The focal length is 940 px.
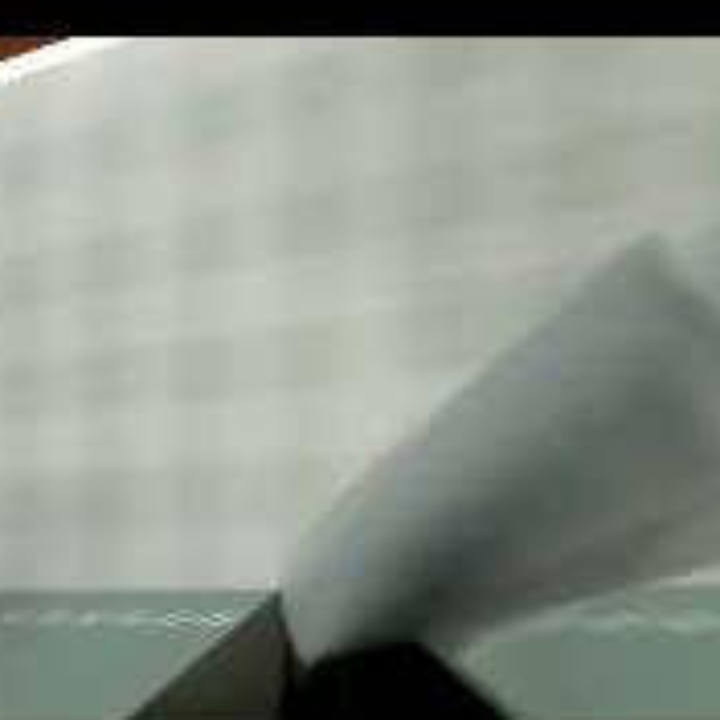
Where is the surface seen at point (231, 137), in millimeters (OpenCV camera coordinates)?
(-82, -140, 600)

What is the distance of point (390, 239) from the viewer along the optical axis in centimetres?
54.8

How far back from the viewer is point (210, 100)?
0.609 meters

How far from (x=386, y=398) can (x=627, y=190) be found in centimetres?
16.9

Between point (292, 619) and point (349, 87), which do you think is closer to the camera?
point (292, 619)

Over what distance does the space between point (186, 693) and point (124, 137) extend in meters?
0.555

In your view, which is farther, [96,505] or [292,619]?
[96,505]

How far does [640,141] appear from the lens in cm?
49.3

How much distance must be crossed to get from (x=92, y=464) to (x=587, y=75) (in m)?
0.391

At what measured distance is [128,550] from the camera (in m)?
0.612

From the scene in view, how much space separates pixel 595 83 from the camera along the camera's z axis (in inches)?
19.85

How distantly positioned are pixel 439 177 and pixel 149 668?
0.361m

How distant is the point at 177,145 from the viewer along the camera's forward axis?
0.617 metres

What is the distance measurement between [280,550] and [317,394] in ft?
0.321

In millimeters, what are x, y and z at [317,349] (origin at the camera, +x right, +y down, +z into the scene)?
(-26, -6, 564)

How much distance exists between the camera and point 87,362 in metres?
0.637

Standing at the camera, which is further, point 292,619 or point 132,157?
point 132,157

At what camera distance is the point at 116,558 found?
61.5 cm

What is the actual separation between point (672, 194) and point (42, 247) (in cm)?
41.8

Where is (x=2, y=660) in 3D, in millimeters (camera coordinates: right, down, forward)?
(-259, 218, 652)

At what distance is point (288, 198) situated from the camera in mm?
579
